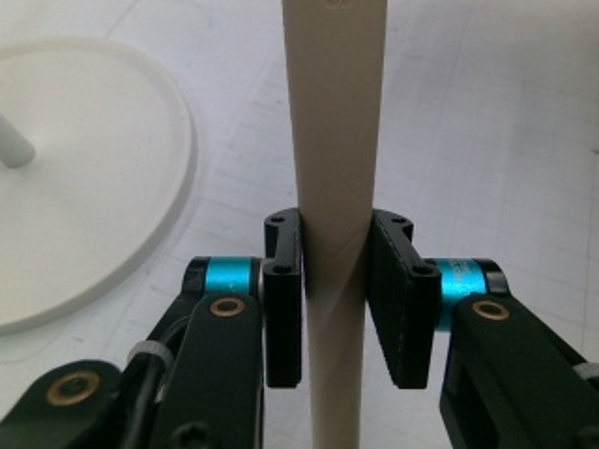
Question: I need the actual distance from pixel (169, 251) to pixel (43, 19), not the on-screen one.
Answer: 24.5 centimetres.

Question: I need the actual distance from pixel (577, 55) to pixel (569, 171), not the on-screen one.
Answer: 10.8 centimetres.

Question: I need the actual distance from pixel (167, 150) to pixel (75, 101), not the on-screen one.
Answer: 7.7 centimetres.

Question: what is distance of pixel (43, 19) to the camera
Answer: 32.1 centimetres.

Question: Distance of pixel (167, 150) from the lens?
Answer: 24.2 centimetres.

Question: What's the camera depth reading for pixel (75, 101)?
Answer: 26.0 centimetres.

